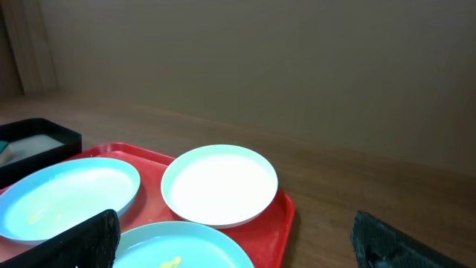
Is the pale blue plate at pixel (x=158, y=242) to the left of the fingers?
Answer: yep
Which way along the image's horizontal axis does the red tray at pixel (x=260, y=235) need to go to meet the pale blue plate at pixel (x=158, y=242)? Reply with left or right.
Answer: left
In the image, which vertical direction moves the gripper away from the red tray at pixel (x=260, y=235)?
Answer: up
